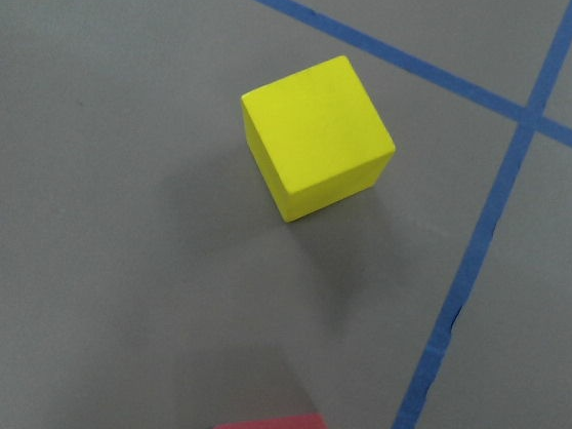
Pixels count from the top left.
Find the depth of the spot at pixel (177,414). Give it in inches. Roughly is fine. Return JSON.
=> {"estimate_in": 9}
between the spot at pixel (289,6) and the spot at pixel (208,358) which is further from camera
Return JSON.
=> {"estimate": "spot at pixel (289,6)"}
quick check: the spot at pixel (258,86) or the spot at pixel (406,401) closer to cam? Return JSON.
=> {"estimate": "spot at pixel (406,401)"}
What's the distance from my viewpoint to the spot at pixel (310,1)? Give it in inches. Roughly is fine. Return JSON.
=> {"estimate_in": 11}
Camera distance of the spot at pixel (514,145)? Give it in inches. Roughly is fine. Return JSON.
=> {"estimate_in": 10}
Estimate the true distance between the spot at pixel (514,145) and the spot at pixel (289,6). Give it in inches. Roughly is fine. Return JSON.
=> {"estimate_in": 6}
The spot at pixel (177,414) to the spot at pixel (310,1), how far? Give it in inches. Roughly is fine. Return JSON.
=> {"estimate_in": 9}
